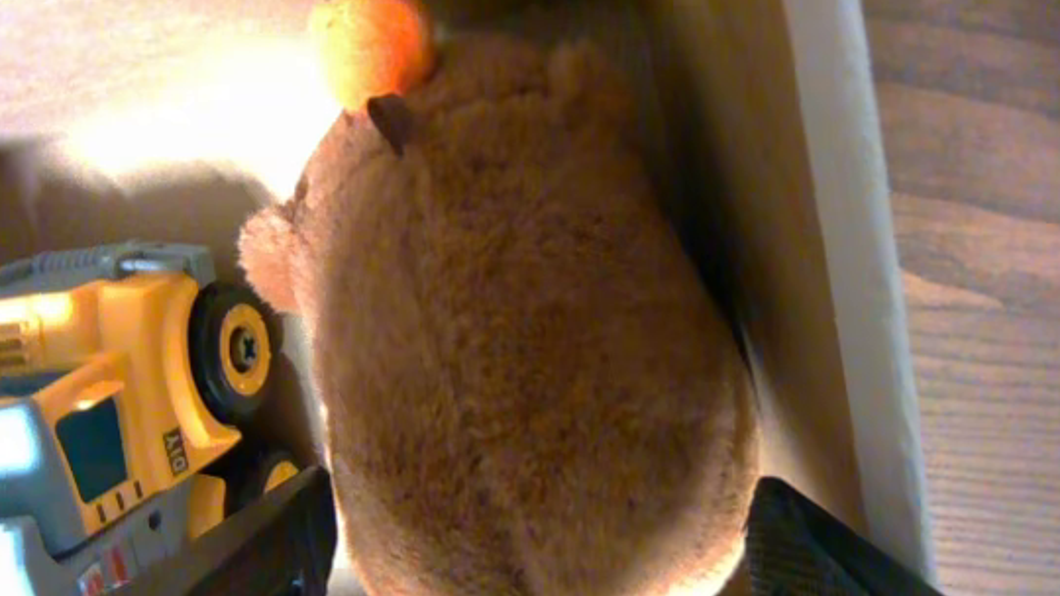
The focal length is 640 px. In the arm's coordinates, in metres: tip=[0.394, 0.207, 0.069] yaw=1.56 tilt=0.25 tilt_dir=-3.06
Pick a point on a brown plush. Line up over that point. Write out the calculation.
Brown plush: pixel (527, 373)
Going straight down, the gripper lands at: (536, 525)
Error right in the picture ≈ -0.001 m
Error up in the picture ≈ 0.021 m
Picture right, in the arm's axes = (cos(yaw), sin(yaw)) = (cos(1.56), sin(1.56)) = (0.011, 1.000)
Picture up, in the arm's axes = (-sin(yaw), cos(yaw)) = (-1.000, 0.011)
Move = error right · picture right + error up · picture up = -0.001 · (0.011, 1.000) + 0.021 · (-1.000, 0.011) = (-0.021, -0.001) m
Goal = tip + move = (0.394, 0.207) + (-0.021, -0.001) = (0.373, 0.206) m
Length of the move = √((-0.021)² + (-0.001)²) = 0.021 m
Lined up already (within 0.02 m)? 0.021 ≥ 0.02, so no
